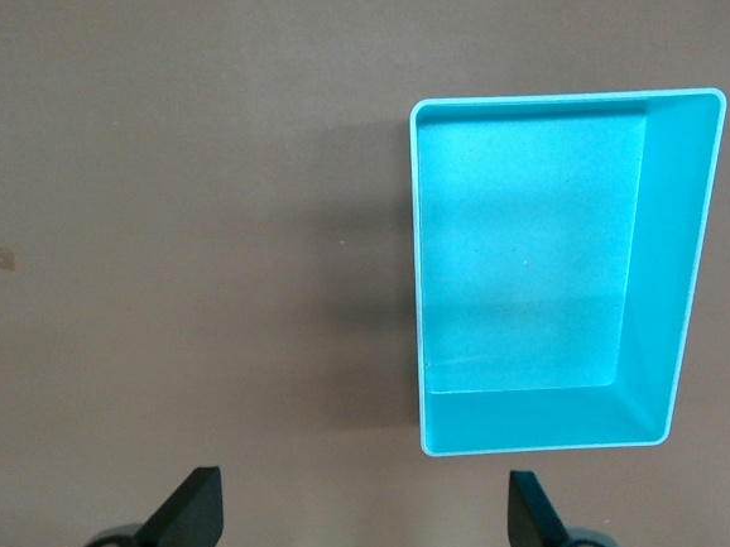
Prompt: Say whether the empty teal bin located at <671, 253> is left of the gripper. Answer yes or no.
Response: no

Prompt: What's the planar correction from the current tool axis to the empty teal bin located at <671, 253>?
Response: 25.8 centimetres right / 7.4 centimetres up

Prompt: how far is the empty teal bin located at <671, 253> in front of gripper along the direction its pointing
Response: 28.4 centimetres

